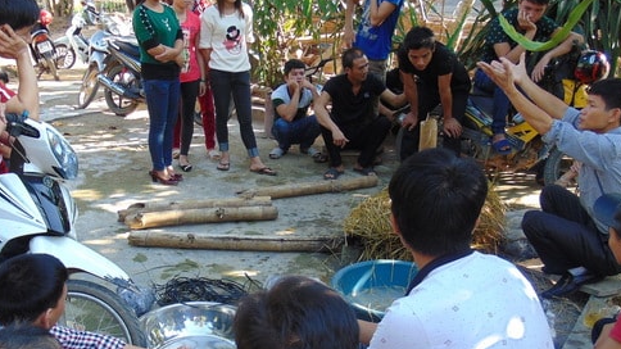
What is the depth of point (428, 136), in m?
4.715
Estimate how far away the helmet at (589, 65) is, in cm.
515.6
